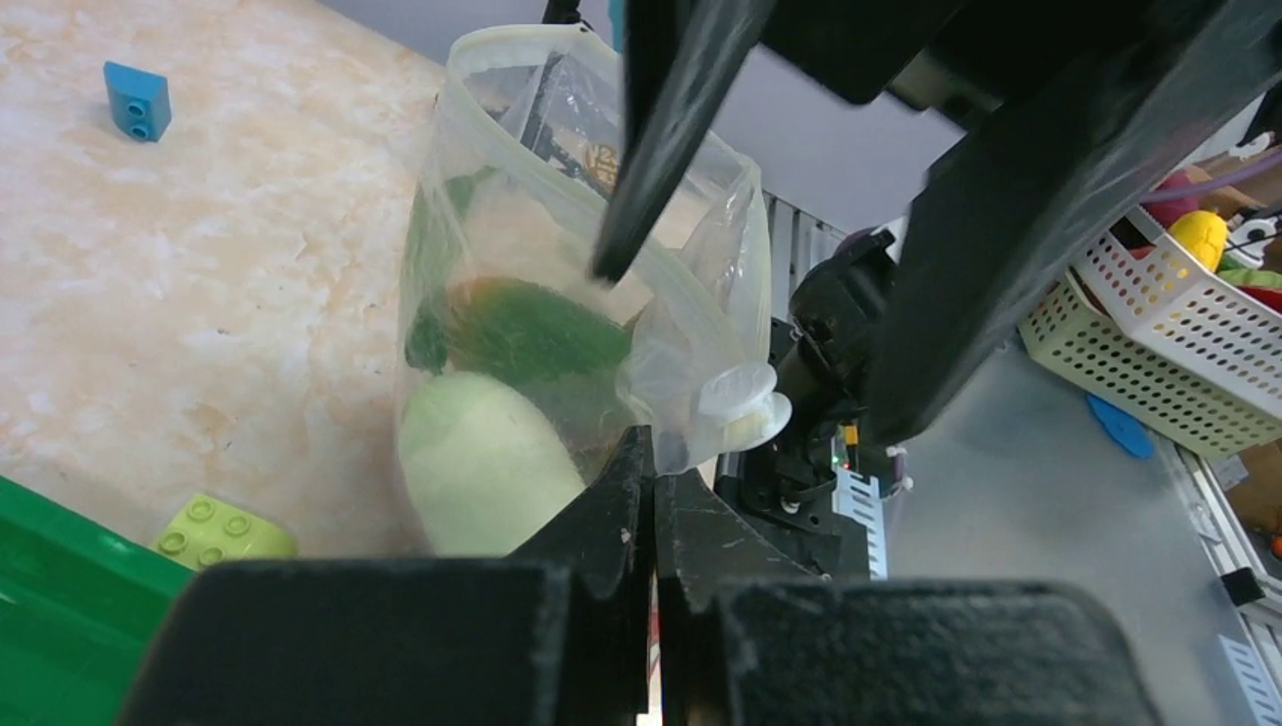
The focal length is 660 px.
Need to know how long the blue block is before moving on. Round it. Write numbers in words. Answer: Four centimetres.
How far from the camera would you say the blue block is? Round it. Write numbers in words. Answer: Forty centimetres.
